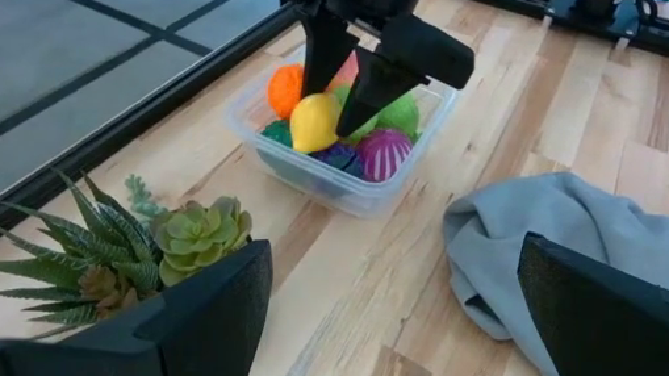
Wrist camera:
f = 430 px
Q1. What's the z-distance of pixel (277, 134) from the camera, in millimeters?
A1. 376

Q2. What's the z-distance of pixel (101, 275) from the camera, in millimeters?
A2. 231

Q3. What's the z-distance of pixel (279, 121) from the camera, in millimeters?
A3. 382

